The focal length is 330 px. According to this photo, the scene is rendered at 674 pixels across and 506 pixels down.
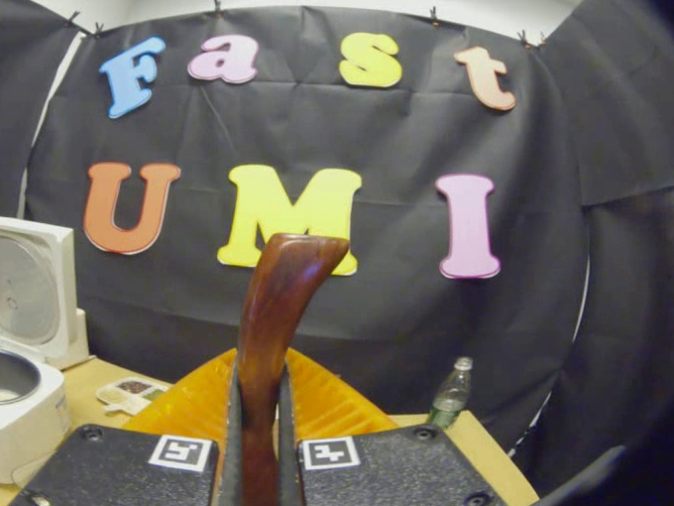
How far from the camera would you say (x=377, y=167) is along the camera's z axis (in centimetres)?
79.6

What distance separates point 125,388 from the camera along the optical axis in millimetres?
541

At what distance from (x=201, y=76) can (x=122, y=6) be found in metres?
0.731

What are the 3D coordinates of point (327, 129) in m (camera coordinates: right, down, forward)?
(-0.012, -0.368, 0.791)

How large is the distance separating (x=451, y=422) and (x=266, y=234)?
0.632 metres

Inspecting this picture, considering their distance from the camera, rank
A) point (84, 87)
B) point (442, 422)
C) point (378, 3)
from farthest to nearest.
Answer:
point (378, 3), point (84, 87), point (442, 422)

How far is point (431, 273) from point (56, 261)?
2.470 feet

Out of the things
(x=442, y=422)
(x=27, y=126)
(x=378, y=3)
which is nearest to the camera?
(x=442, y=422)

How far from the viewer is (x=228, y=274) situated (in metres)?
0.747

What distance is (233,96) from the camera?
30.23 inches

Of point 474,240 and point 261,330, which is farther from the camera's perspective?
point 474,240

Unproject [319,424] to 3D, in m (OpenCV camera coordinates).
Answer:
(-0.001, 0.054, 0.077)

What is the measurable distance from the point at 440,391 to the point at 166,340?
0.660 m

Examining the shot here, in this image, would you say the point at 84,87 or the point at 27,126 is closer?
the point at 27,126

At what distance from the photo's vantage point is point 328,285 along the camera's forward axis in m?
0.761

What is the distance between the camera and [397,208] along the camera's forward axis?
2.585 feet

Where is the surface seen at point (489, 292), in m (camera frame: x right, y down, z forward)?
(0.413, 0.122, 0.775)

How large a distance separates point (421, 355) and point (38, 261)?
818 mm

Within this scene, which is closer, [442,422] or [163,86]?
[442,422]

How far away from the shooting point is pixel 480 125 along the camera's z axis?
79.6cm

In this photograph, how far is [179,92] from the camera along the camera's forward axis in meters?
0.750

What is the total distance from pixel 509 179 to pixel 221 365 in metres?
0.906

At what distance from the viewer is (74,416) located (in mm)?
363
